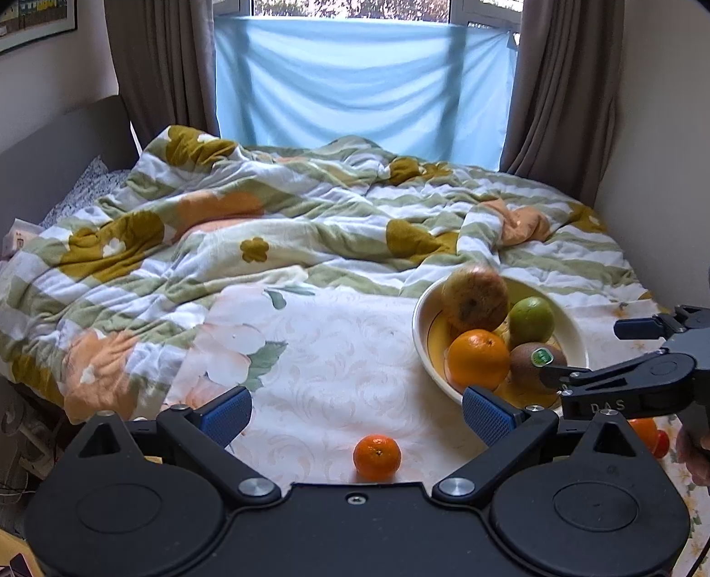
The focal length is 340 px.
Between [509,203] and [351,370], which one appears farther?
[509,203]

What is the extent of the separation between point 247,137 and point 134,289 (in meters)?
1.04

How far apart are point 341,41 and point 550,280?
1.20m

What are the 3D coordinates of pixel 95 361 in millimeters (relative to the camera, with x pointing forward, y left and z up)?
(517, 514, -133)

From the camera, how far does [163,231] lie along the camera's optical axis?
0.80 m

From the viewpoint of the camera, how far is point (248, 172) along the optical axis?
2.744ft

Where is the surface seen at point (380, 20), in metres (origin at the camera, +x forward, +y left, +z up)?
(1.059, -0.100, 1.095)

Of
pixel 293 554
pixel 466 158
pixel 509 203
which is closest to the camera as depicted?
pixel 293 554

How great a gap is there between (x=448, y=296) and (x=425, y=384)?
8.8 cm

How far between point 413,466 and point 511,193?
1.05 metres

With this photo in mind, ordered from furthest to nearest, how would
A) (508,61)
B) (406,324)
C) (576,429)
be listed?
(508,61), (406,324), (576,429)

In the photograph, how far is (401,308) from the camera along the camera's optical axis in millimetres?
383

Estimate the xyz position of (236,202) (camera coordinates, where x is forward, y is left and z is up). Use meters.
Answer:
(0.824, 0.305, 0.224)

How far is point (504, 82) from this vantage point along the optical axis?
1166 mm

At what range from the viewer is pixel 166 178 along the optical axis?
2.915 ft

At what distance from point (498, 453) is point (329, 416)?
227 millimetres

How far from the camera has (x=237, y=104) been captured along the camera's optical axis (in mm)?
1325

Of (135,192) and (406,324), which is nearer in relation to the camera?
(406,324)

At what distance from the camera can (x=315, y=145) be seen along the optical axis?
4.727 ft

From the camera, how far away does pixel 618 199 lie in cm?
98.6

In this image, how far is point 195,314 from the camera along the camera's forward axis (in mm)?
619

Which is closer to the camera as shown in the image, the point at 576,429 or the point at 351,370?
the point at 576,429

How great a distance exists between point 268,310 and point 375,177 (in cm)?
79.1
